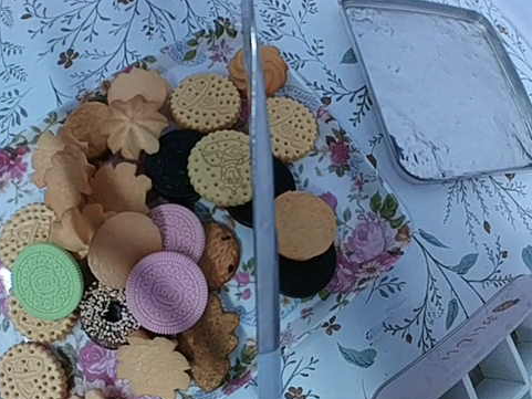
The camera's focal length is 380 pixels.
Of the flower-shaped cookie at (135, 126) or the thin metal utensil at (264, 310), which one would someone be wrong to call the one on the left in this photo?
The thin metal utensil.
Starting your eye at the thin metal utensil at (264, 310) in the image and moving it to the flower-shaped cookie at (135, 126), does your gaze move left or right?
Left.
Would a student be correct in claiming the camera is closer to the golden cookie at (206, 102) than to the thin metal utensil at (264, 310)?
No.
